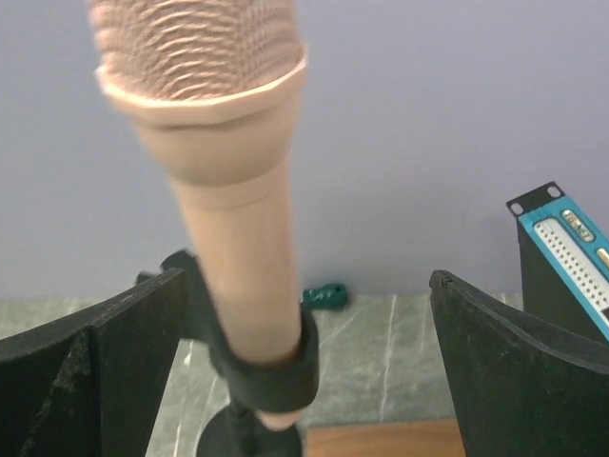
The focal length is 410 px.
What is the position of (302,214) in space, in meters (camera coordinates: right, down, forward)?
(-0.002, -0.016, 0.468)

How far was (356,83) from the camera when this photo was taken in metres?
0.347

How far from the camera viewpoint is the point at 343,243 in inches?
19.98

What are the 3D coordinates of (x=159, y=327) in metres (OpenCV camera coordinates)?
(-0.044, 0.030, 0.126)

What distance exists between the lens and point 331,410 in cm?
47.7

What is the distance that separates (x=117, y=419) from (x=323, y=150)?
0.330 meters

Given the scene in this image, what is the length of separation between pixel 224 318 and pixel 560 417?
0.403 ft

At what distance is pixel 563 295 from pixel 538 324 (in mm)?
254

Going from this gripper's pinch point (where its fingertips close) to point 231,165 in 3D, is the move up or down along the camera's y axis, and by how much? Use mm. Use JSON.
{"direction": "up", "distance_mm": 33}

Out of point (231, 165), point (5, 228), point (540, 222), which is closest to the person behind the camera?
point (231, 165)

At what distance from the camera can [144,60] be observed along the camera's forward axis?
81 mm

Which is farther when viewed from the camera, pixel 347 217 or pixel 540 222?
pixel 347 217

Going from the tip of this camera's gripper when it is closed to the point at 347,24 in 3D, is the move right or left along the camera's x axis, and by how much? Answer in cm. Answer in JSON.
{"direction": "right", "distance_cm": 3.2}

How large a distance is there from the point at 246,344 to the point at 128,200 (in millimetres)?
327

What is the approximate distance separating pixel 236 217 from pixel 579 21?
1.108ft

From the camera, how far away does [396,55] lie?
32.8 cm

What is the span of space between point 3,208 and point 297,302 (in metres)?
0.422

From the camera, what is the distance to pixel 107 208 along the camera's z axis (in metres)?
0.452

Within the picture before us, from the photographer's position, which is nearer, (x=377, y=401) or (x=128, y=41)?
(x=128, y=41)

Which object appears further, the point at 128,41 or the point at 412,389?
the point at 412,389

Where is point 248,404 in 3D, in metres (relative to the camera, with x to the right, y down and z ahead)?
(-0.025, 0.080, 0.190)

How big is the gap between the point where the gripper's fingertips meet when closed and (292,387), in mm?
61

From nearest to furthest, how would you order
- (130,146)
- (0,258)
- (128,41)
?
(128,41)
(130,146)
(0,258)

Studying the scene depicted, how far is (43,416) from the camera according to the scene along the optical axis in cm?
7.6

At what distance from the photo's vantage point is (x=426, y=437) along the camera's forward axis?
17.69 inches

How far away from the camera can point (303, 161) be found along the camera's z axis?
1.351 ft

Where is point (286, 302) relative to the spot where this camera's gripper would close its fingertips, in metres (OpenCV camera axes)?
(-0.007, 0.010, 0.009)
